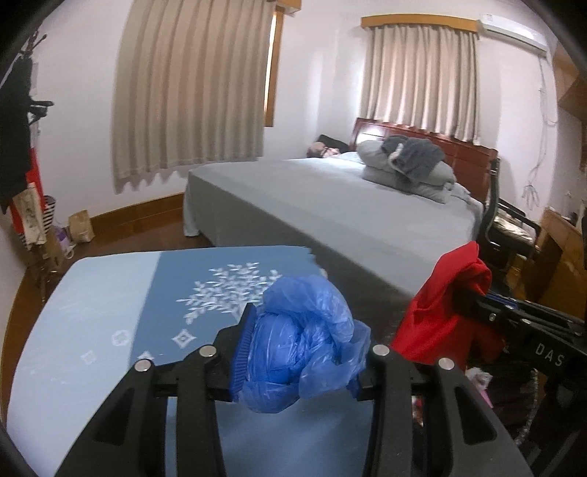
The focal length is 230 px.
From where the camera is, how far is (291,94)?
2252mm

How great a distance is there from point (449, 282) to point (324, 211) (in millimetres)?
749

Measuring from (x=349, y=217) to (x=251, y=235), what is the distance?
44.4cm

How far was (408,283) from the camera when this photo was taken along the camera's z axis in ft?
1.73

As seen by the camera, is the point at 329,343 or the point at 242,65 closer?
the point at 329,343

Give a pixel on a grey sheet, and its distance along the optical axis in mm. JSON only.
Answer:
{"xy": [330, 206], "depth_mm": 923}

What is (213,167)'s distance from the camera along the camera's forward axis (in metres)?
1.43

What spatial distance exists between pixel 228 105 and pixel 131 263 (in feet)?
6.54

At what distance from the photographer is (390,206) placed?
1023mm

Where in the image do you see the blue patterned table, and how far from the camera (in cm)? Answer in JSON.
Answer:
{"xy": [110, 301], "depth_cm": 29.4}

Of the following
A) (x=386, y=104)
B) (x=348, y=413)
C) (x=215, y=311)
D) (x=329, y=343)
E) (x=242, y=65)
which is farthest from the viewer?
(x=386, y=104)

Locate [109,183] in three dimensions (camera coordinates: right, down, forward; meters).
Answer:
(-1.604, -0.584, 1.409)

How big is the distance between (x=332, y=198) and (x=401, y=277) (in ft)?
1.89

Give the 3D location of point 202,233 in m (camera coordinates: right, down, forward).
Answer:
(-0.671, -0.123, 1.565)

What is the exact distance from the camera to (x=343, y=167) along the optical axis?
192.8 centimetres

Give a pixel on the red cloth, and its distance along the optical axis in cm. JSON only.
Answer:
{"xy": [440, 304], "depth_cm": 13.1}

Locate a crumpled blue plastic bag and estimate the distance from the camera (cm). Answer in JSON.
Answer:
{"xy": [305, 341], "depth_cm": 8.7}

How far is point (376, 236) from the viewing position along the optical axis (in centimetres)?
68.4

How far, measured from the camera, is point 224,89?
1657mm

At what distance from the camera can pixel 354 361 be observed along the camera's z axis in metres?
0.07

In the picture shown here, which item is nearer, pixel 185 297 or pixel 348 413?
pixel 348 413

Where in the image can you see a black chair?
[509, 227]

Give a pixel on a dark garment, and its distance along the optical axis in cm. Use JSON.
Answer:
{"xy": [410, 158], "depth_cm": 120.1}
